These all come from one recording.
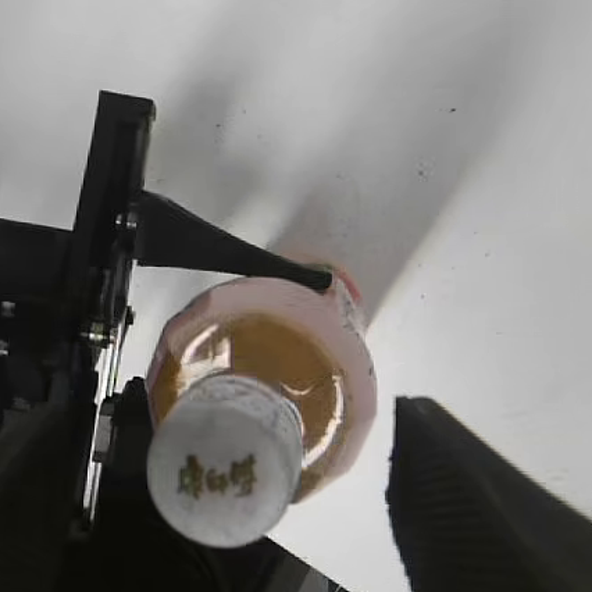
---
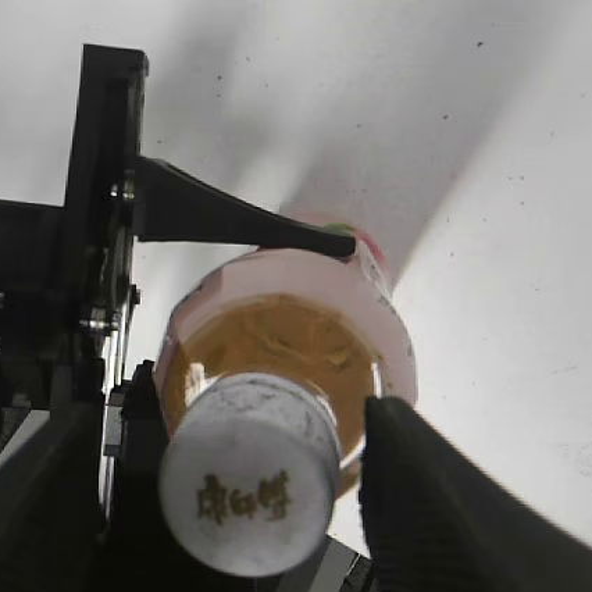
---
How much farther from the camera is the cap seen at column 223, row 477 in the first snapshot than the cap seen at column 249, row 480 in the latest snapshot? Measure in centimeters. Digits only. 2.1
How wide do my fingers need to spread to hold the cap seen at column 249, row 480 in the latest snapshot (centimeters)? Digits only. 2.8
